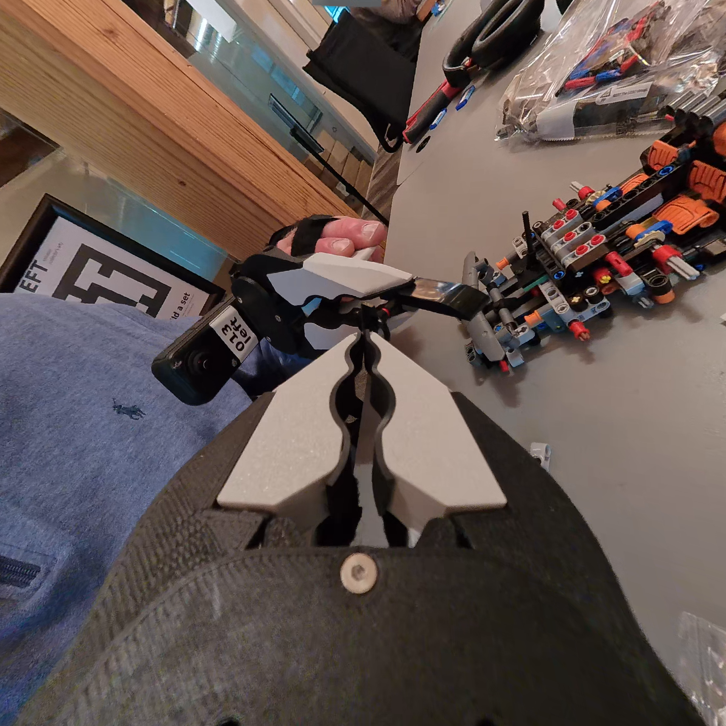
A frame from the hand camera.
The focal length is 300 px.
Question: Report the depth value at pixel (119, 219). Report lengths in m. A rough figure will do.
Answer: 2.79 meters

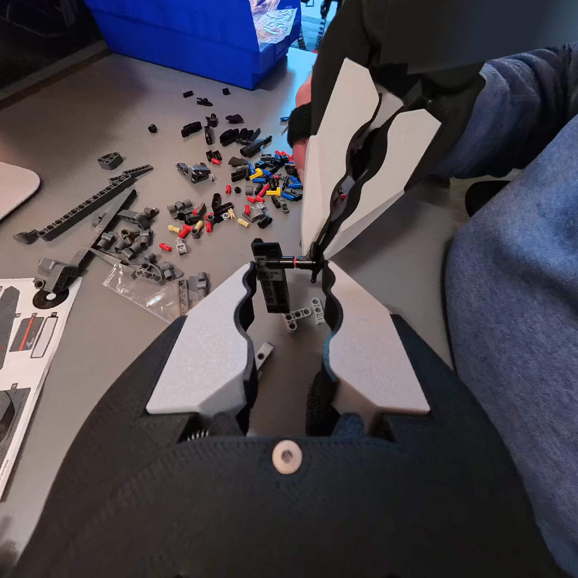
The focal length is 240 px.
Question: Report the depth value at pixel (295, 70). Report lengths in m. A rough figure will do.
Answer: 0.45 meters

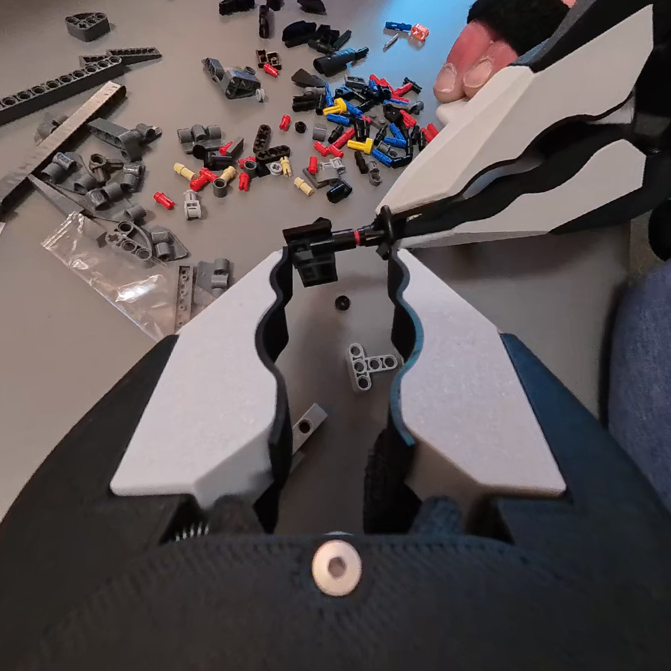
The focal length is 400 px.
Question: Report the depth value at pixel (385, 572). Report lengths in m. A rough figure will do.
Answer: 0.05 meters

